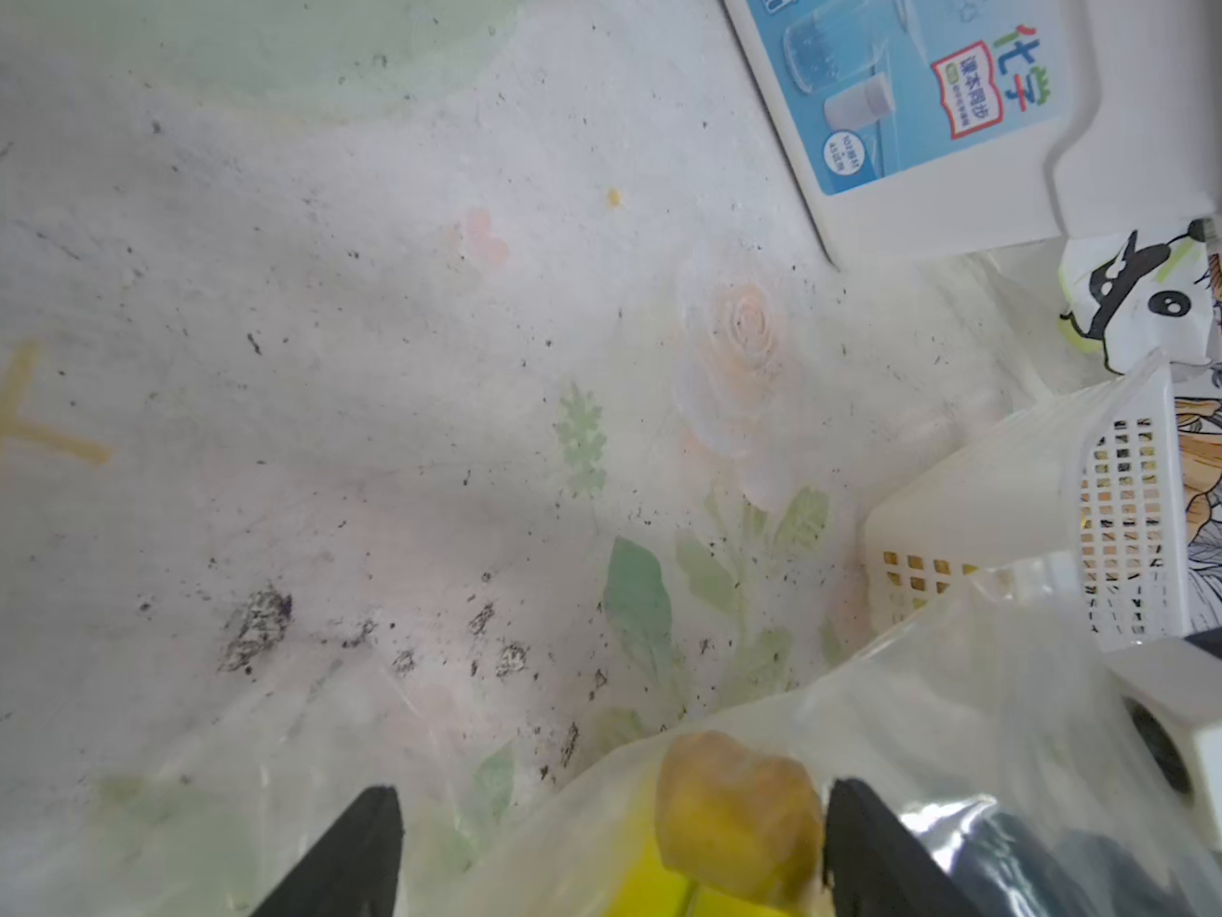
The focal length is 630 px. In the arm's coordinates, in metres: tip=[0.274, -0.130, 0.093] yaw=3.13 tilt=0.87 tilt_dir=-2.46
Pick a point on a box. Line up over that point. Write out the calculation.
Box: at (958, 73)
Where the gripper would land: (391, 690)
Gap right in the image ≈ 0.181 m
Gap up in the image ≈ 0.193 m
Image right, in the arm's axes = (cos(yaw), sin(yaw)) = (cos(3.13), sin(3.13)) = (-1.000, 0.012)
Image up, in the arm's axes = (-sin(yaw), cos(yaw)) = (-0.012, -1.000)
Move = gap right × image right + gap up × image up = 0.181 × (-1.000, 0.012) + 0.193 × (-0.012, -1.000) = (-0.183, -0.191) m
Goal = tip + move = (0.274, -0.130) + (-0.183, -0.191) = (0.091, -0.321) m
Length of the move = √((-0.183)² + (-0.191)²) = 0.265 m
Already lined up (within 0.02 m)? 0.265 ≥ 0.02, so no
